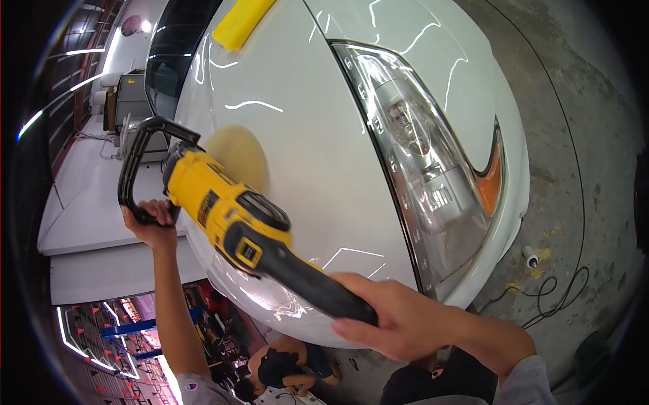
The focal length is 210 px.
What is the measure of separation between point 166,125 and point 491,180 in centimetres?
50.4

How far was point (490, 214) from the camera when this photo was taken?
0.901ft

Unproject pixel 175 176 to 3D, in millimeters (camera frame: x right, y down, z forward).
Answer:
(-222, -35, 228)

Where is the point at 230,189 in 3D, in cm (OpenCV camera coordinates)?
(-12.0, -1.4, 21.9)

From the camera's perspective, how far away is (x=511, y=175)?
0.28 metres

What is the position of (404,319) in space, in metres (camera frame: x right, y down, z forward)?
(0.060, 0.100, 0.148)

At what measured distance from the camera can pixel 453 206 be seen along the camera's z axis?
27.0cm

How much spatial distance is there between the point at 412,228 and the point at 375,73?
24.3 cm

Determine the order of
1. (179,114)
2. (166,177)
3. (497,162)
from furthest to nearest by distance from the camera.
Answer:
(179,114) → (497,162) → (166,177)

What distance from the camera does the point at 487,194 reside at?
27.2cm

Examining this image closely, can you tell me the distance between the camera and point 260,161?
1.148 feet

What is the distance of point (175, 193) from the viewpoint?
0.760 ft

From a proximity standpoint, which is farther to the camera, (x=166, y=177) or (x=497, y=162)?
(x=497, y=162)

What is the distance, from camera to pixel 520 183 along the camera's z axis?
29.6cm

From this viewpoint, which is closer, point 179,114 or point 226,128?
point 226,128

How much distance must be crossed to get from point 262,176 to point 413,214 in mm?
263

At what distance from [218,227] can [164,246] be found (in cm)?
18.9

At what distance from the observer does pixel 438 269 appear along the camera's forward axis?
0.37 m

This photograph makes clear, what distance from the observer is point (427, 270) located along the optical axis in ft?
1.11

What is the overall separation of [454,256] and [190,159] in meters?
0.51

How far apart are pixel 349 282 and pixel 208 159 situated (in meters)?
0.26

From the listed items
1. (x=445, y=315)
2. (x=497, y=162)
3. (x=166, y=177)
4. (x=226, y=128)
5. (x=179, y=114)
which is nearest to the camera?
(x=445, y=315)

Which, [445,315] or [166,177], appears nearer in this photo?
[445,315]
